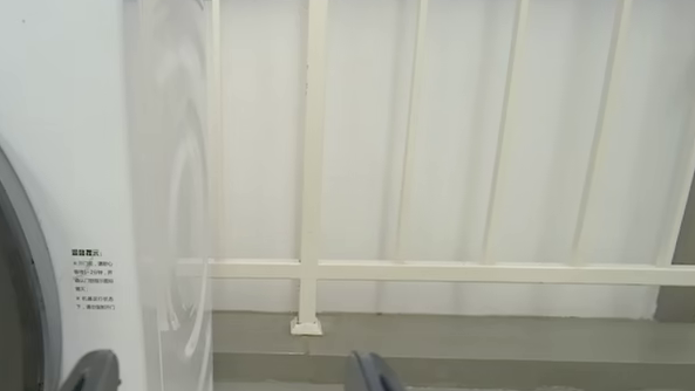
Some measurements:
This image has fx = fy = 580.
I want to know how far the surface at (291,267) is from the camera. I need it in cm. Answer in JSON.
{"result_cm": 137}
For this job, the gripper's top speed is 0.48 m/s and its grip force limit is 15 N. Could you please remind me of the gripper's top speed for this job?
0.48 m/s.
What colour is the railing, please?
White or cream.
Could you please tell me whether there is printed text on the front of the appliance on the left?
Yes, there is some printed text on its front.
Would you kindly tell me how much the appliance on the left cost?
I can't tell its price from the photo.
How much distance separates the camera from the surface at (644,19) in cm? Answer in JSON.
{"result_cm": 149}
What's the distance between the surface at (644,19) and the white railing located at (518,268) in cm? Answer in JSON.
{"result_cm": 58}
